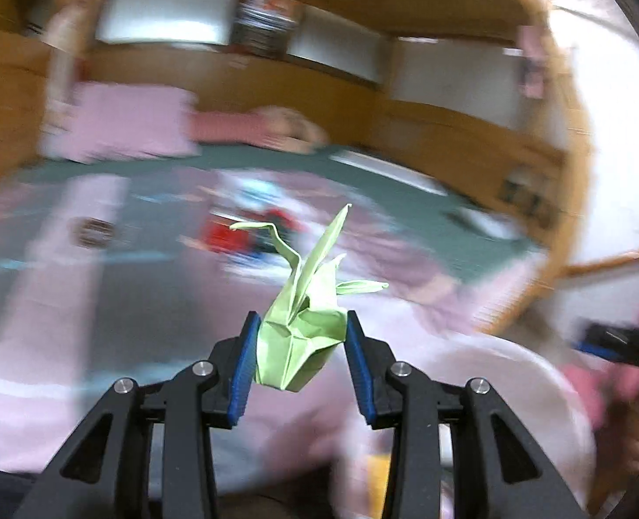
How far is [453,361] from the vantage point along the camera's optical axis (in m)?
0.258

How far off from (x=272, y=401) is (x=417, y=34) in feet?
6.851

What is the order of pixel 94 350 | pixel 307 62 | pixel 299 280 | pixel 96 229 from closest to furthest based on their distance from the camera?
pixel 299 280
pixel 94 350
pixel 96 229
pixel 307 62

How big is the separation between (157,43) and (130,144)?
0.819 metres

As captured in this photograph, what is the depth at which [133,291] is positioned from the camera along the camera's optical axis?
0.262m

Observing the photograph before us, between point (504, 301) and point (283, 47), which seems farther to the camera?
point (283, 47)

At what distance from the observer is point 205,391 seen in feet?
0.219

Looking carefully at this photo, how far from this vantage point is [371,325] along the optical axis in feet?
1.064

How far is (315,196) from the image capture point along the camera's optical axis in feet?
2.217

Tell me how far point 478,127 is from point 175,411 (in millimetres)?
1582

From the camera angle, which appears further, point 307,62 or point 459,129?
point 307,62

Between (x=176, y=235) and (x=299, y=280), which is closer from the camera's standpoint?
(x=299, y=280)

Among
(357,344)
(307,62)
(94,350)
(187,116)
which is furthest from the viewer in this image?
(307,62)

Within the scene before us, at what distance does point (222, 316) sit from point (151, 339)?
83 mm

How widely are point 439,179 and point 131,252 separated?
154.4 cm

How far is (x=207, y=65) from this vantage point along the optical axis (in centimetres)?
106.4

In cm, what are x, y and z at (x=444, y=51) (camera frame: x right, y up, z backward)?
(84.6, 132.4, -121.7)

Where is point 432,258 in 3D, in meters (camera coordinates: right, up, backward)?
(0.223, 0.000, -0.499)

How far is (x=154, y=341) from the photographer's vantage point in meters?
0.219

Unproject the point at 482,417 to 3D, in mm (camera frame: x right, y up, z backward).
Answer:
(44, -42, -52)

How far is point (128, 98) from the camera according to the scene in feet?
2.249

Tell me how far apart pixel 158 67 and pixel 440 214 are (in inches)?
58.63

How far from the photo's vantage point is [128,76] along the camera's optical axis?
86.3cm
